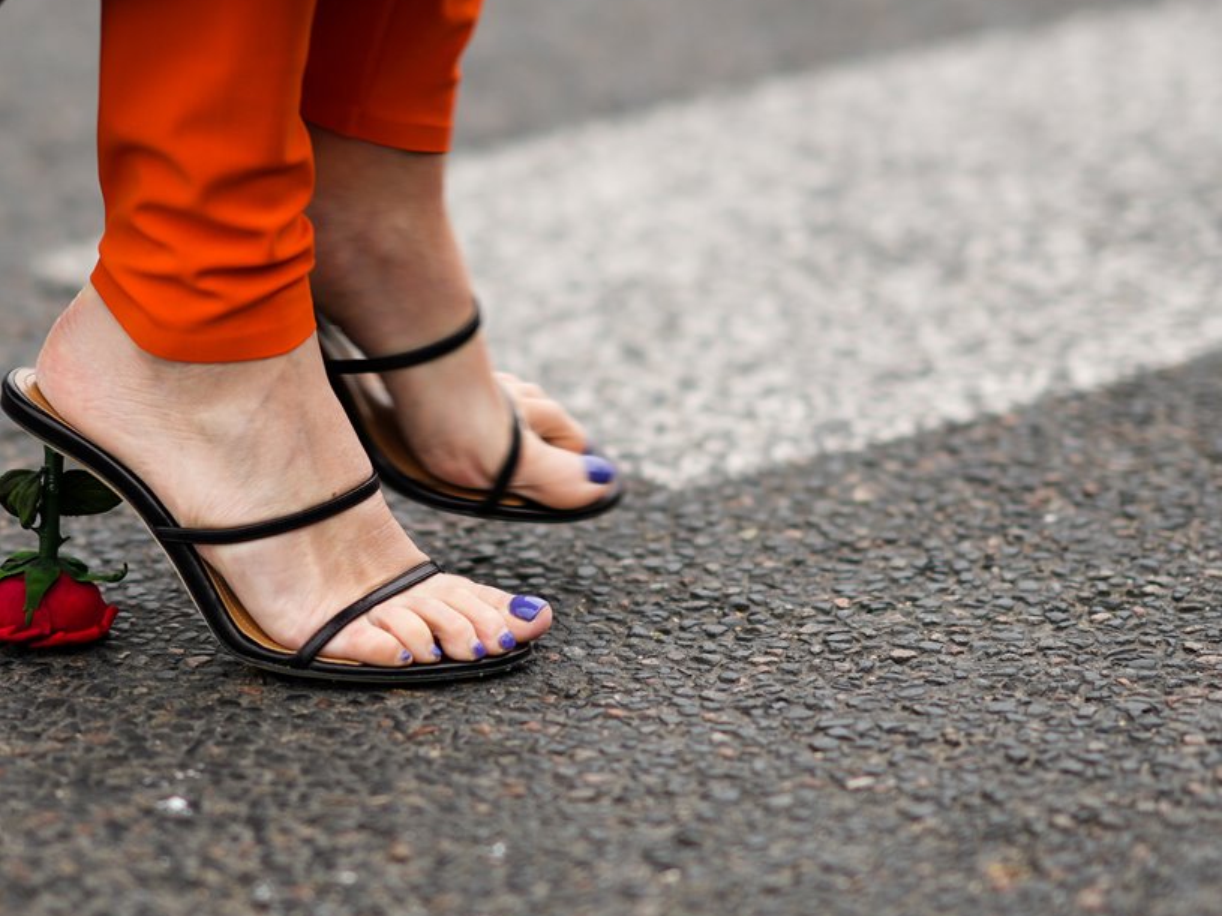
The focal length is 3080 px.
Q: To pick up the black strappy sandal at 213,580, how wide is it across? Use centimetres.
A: 9.3 cm
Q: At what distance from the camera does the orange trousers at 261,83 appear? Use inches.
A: 46.8 in
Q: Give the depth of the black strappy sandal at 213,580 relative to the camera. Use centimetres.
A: 126.5 cm
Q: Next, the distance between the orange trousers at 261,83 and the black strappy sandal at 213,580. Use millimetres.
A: 212 mm
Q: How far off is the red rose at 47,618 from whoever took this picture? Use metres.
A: 1.287 m
